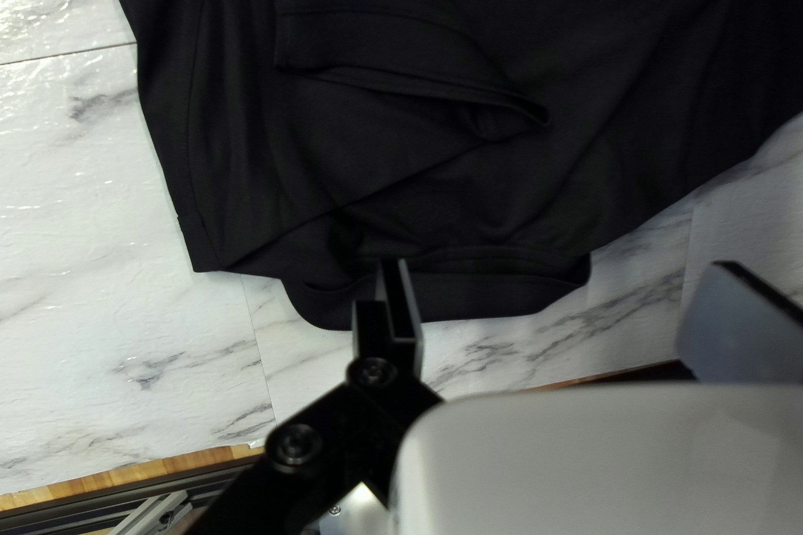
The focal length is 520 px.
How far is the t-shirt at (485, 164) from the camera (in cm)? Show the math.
Physical size: about 35.0 cm
Edges: (161, 164), (733, 164)
Size in the image = 733 - 161 = 572 px
Distance = focal length * physical size / size in the image = 520 * 35.0 / 572 = 31.8 cm
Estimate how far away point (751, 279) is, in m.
0.13
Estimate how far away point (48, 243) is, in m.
0.31
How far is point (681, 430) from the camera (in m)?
0.07
